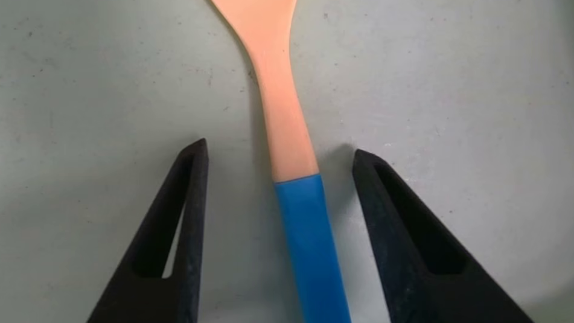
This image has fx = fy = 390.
[request] Checking: how far is the green tray at (17, 103) from my camera right now? Answer in m.
[reply] 0.114 m.
[request] Does pixel (474, 0) lie beyond 0.09 m of the camera?
[reply] Yes.
[request] what depth is the blue handle at (315, 266) at
Answer in m.
[reply] 0.117 m.
[request] which is nearer, the spoon at (282, 103) or pixel (573, 313)
[reply] The spoon at (282, 103).
[request] Could you work out the distance between the green tray at (17, 103) and pixel (573, 313)? Answer in m.
[reply] 0.200 m.
[request] Please estimate how far the blue handle at (315, 266) lies from pixel (8, 106). Answer in m.
[reply] 0.107 m.
[request] Could you check if pixel (8, 106) is closer to the camera than 0.08 m?
[reply] No.
